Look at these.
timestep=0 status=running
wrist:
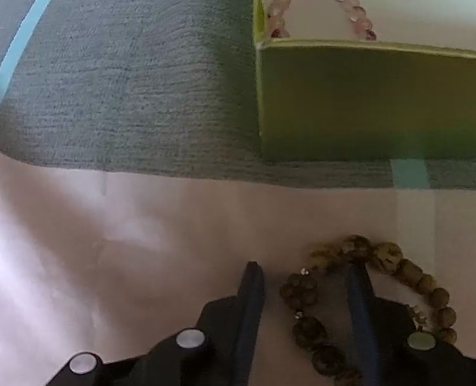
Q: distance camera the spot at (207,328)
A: 8.8 cm
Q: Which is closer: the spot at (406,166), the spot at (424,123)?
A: the spot at (424,123)
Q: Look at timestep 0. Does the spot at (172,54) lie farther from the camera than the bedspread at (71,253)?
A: yes
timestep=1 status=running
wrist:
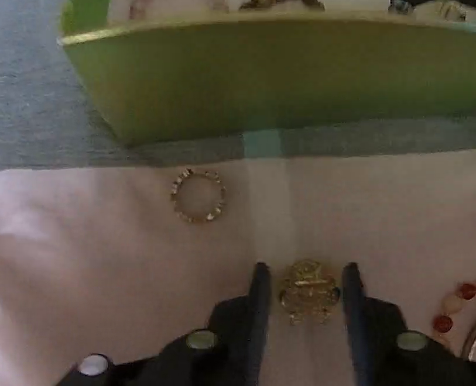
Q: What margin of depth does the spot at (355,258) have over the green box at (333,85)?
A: 2.2 cm
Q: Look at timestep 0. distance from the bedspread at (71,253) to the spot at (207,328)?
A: 7.4 cm
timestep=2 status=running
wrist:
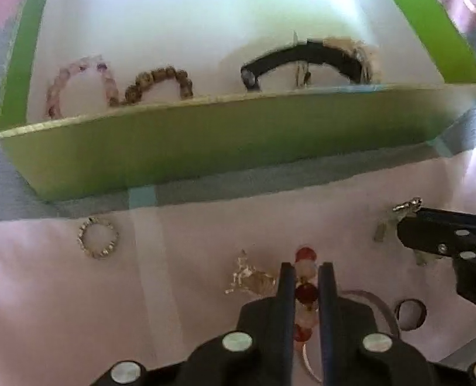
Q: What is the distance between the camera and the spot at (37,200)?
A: 18.1 cm
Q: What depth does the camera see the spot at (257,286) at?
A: 18.5 cm
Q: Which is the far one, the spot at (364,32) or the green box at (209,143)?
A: the spot at (364,32)
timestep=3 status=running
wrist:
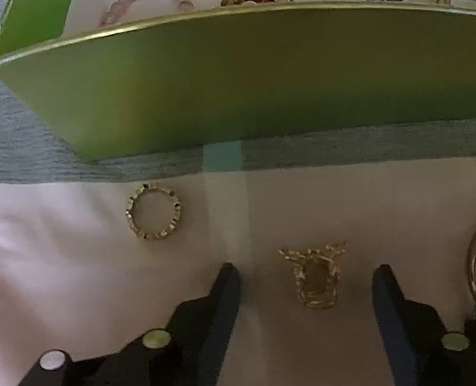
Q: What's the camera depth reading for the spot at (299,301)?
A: 12.3 cm
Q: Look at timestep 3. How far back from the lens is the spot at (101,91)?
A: 9.5 cm
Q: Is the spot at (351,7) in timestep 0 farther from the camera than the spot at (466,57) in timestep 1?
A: yes
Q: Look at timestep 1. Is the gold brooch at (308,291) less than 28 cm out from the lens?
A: yes
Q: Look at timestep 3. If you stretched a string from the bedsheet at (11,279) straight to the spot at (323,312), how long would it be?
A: 12.9 cm
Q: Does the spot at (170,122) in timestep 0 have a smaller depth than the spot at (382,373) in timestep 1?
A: no
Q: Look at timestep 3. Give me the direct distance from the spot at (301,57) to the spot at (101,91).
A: 5.6 cm
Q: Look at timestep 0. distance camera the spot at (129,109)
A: 14.9 cm
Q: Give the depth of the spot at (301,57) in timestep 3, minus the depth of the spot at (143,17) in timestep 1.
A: -6.6 cm
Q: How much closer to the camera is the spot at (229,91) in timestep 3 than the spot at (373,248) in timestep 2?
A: 9.9 cm
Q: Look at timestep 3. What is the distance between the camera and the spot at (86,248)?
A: 13.2 cm
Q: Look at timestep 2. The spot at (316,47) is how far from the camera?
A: 20.3 cm
